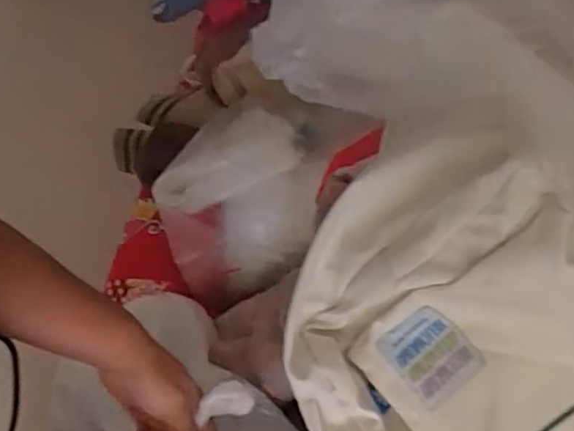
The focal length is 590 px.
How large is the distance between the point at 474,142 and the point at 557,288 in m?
0.109

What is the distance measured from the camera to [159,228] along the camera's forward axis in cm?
85.8

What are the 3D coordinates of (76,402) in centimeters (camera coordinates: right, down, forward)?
(-22.3, 19.7, 63.5)

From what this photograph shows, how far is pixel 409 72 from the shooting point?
382mm

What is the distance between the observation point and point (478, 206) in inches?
15.22

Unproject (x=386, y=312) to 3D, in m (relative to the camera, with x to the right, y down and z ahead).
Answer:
(0.076, 0.074, 0.446)

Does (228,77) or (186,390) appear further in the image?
(228,77)

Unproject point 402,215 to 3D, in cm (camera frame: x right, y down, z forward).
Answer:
(8.5, 0.0, 43.3)

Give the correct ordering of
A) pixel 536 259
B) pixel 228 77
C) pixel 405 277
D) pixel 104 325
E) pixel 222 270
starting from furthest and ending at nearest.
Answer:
pixel 228 77 → pixel 222 270 → pixel 104 325 → pixel 405 277 → pixel 536 259

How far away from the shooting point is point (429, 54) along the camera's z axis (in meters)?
0.362

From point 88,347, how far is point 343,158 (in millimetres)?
319

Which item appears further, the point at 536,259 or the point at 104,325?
the point at 104,325

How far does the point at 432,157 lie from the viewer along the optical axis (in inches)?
16.48

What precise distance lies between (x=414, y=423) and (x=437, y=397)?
0.027 meters

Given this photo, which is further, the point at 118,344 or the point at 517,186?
the point at 118,344

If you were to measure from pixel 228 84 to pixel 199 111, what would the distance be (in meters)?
0.061

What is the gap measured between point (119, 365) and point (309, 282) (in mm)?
162

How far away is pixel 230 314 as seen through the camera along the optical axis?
701 mm

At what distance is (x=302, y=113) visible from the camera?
76.3 centimetres

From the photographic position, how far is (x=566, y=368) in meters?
0.404

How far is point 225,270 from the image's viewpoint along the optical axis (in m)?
0.726

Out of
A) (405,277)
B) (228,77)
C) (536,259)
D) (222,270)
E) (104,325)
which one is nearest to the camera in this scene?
(536,259)

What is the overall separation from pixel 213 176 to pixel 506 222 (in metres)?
0.440
